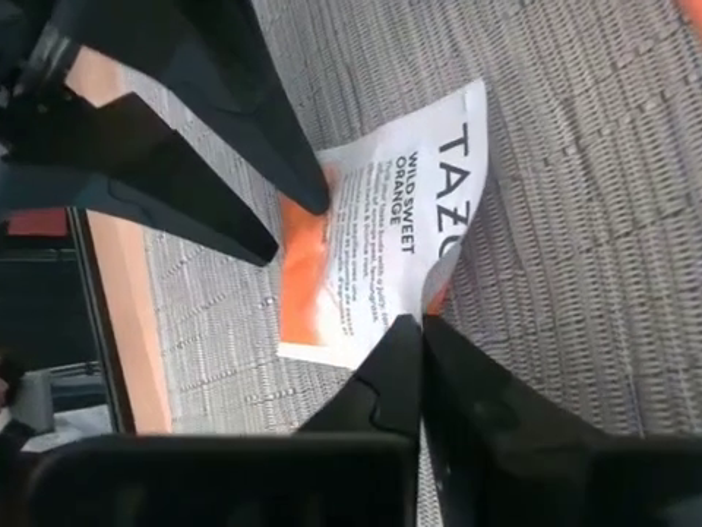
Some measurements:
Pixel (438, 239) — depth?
12.4 cm.

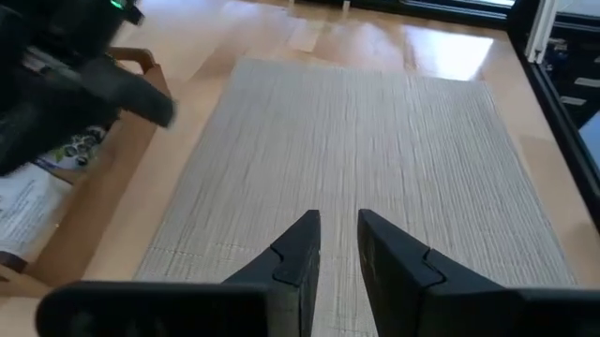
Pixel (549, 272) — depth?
25.7 cm.

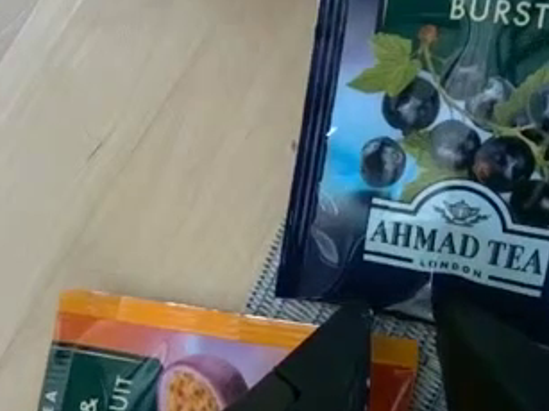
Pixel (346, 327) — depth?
8.8 cm.

